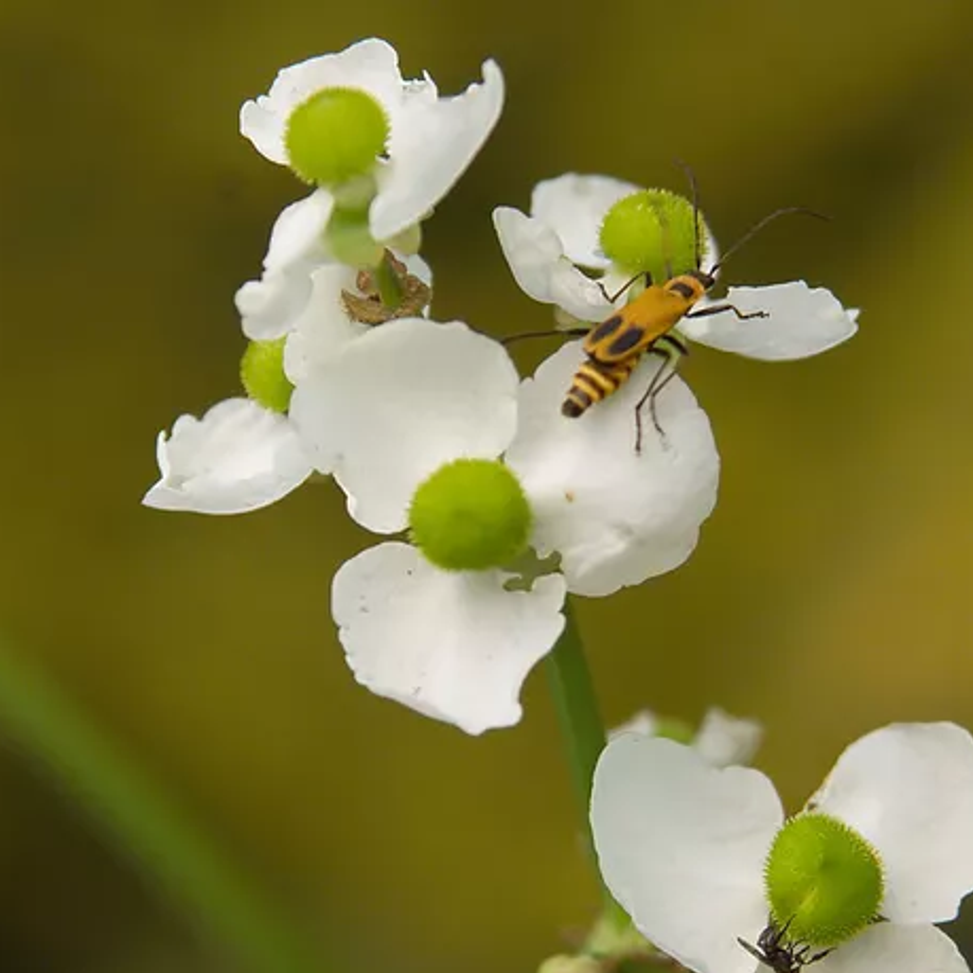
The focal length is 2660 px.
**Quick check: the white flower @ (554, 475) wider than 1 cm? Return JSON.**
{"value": true}

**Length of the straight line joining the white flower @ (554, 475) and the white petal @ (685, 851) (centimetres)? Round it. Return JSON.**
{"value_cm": 2}

